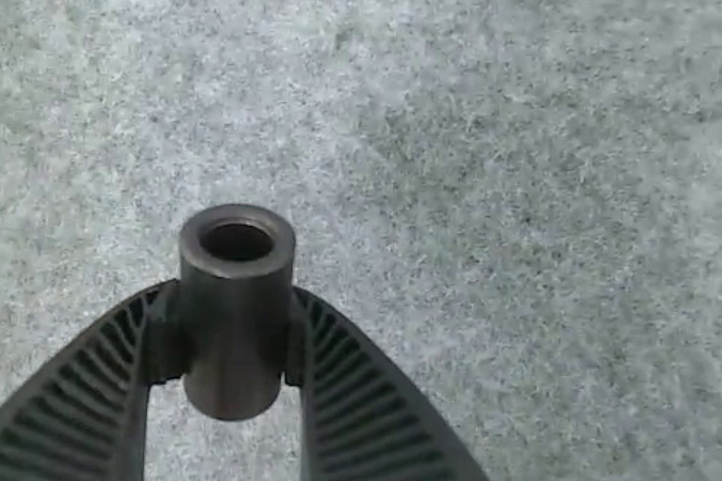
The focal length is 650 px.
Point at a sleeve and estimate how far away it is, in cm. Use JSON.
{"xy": [236, 327], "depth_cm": 11.4}
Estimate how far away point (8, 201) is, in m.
0.234
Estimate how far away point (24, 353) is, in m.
0.223
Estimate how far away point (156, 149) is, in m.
0.227
